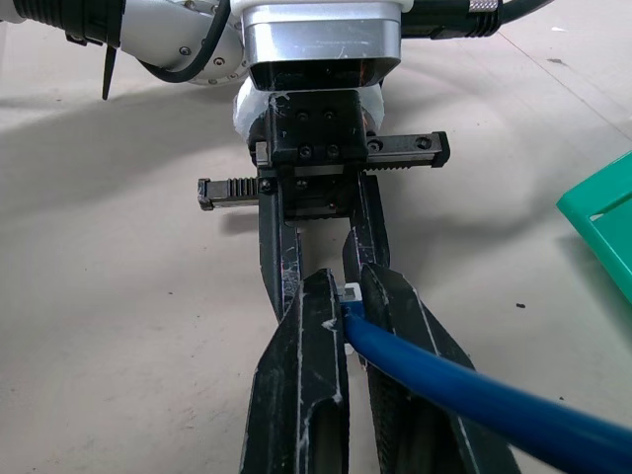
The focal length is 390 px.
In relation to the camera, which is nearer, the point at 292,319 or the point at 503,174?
the point at 292,319

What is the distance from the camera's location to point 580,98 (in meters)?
0.236

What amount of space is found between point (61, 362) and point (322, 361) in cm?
13.2

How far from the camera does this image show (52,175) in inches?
8.02

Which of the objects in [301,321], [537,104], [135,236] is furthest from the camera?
[537,104]

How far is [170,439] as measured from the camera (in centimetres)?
13.4

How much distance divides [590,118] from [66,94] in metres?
0.316

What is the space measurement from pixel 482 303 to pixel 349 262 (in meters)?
0.060

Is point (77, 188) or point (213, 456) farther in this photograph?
point (77, 188)

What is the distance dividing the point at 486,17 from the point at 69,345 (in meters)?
0.187

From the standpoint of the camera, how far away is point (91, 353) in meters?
0.150

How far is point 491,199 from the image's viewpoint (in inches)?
7.55

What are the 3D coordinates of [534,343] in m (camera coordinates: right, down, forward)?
(0.086, 0.041, 0.152)

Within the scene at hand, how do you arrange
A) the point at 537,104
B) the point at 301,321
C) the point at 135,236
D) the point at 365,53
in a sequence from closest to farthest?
the point at 301,321, the point at 365,53, the point at 135,236, the point at 537,104

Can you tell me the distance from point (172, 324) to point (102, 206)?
0.252 ft

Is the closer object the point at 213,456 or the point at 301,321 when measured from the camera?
the point at 301,321

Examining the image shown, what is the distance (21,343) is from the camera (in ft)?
0.499

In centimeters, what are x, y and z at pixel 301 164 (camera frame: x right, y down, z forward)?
(-0.4, -2.6, 14.0)

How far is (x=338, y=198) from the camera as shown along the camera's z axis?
165 mm

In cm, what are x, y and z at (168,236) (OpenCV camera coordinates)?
(-6.7, 0.0, 18.1)

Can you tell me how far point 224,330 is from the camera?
0.156m

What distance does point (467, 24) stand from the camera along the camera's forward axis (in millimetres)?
118

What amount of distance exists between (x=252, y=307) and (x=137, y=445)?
2.44 inches
